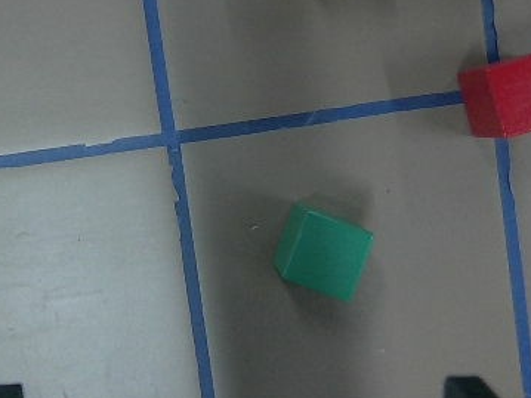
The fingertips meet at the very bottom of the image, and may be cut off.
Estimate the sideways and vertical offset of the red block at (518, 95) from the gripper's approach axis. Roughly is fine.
21 cm to the right / 6 cm up.
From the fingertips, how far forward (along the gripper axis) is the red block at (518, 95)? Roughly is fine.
~30 cm.
